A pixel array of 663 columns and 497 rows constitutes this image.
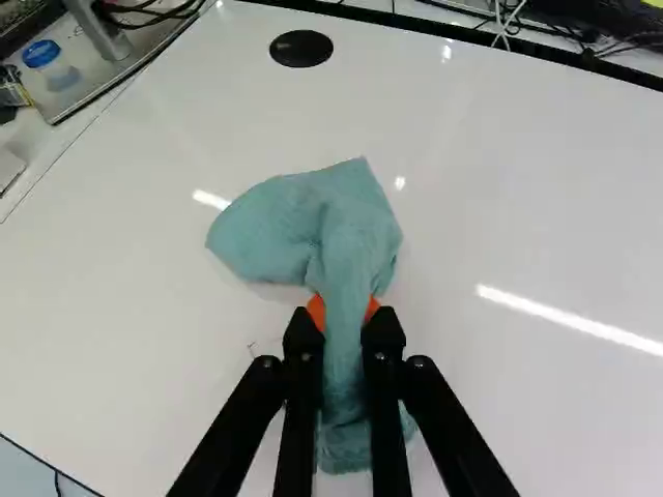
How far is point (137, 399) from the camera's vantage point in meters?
0.179

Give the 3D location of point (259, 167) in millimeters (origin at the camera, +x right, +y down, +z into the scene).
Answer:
(-87, -97, 263)

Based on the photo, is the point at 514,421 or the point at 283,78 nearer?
the point at 514,421

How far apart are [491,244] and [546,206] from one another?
7.8 centimetres

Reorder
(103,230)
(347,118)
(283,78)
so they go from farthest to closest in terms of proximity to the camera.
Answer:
(283,78) > (347,118) > (103,230)

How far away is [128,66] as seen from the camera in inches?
15.34

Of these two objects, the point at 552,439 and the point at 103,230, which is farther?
the point at 103,230

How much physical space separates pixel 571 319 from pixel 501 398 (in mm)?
92

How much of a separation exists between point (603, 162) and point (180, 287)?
45.4 centimetres

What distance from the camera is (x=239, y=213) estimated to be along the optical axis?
20.3 cm

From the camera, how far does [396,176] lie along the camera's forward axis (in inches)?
10.15

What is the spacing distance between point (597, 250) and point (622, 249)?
0.026m

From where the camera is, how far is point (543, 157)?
0.268 metres

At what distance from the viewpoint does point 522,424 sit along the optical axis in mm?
174

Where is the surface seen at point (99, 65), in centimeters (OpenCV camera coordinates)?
(-40.7, -32.6, 39.6)

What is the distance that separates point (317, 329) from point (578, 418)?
208 mm

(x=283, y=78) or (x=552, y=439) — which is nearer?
(x=552, y=439)

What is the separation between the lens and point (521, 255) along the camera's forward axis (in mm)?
224

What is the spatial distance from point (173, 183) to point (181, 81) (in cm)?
17.0

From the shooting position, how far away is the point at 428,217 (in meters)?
0.239

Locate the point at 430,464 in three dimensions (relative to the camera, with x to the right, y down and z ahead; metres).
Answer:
(0.060, 0.139, 0.165)

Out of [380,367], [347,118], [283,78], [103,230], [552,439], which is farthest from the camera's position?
[283,78]

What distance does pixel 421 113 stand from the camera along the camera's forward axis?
29.3 centimetres
